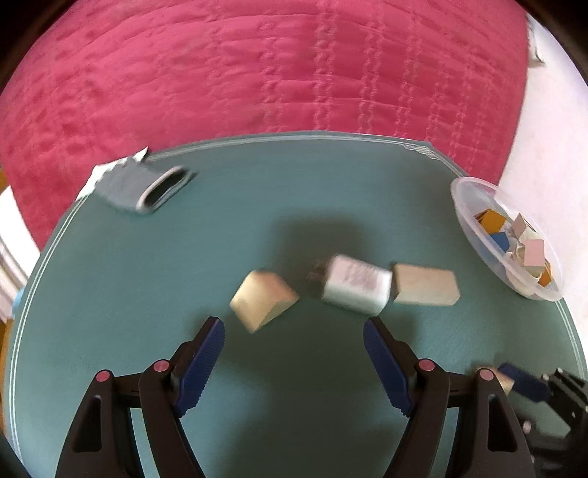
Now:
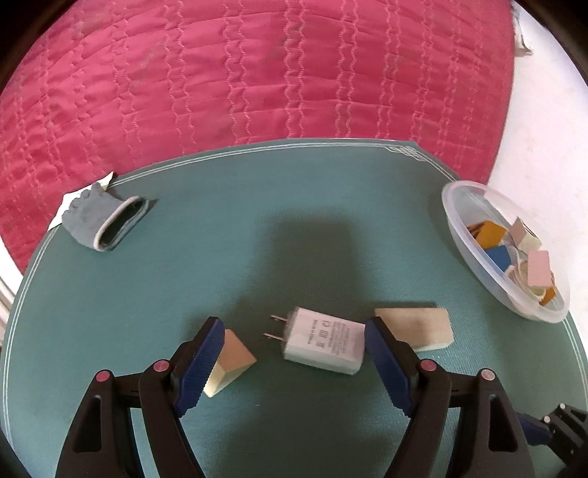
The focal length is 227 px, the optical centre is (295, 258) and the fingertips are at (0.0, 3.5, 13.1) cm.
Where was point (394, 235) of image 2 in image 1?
[409, 217]
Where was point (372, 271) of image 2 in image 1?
[387, 246]
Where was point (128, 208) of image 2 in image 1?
[171, 177]
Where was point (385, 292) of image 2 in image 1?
[399, 260]
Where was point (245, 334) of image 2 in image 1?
[288, 277]
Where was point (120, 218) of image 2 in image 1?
[163, 184]
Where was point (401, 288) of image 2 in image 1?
[413, 260]
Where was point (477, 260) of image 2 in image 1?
[481, 241]
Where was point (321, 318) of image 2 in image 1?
[356, 262]
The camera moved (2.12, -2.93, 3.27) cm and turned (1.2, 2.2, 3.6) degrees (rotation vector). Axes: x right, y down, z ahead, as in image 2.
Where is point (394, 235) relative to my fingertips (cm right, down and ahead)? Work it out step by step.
In image 1: (409, 217)
Lens distortion: too large to triangulate
Estimated depth ≈ 20.9 cm
Right of the camera ≈ 9.8 cm
Down from the camera ≈ -2.3 cm
From the fingertips = (right, down, depth) - fingertips = (9.8, -2.3, 20.9) - (0.0, 3.5, 13.1) = (9.8, -5.8, 7.8) cm
Would closing now pinch that exact spot? no
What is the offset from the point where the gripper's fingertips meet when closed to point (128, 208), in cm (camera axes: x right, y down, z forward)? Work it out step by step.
In image 1: (171, 177)
Lens distortion: too large to triangulate
Estimated depth ≈ 20.7 cm
Right of the camera ≈ -19.4 cm
Down from the camera ≈ -5.8 cm
From the fingertips = (right, down, depth) - fingertips = (-19.4, -5.8, 20.7) - (0.0, 3.5, 13.1) = (-19.4, -9.3, 7.6) cm
Would closing now pinch that exact spot? no
